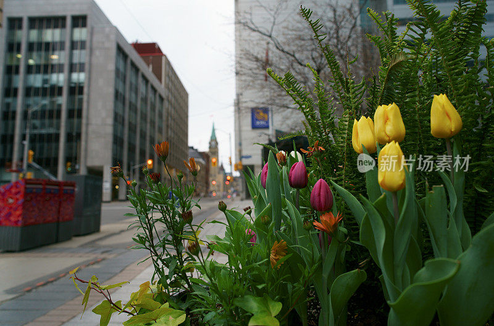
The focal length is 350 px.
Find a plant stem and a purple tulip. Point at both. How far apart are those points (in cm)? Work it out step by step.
Plant stem: pixel (450, 155), depth: about 50.1 cm
Purple tulip: pixel (321, 196), depth: about 54.8 cm
Offset across the image: about 18.7 cm
Depth offset = 54.8 - 50.1 = 4.7 cm
Distance = sqrt(offset across the image^2 + depth offset^2) = sqrt(18.7^2 + 4.7^2) = 19.3 cm
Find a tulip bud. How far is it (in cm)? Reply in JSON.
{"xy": [391, 167], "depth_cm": 44.4}
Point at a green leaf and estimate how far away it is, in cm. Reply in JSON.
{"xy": [274, 190], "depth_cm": 61.9}
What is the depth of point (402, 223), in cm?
45.3
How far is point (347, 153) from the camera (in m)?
0.641
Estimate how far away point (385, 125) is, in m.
0.512
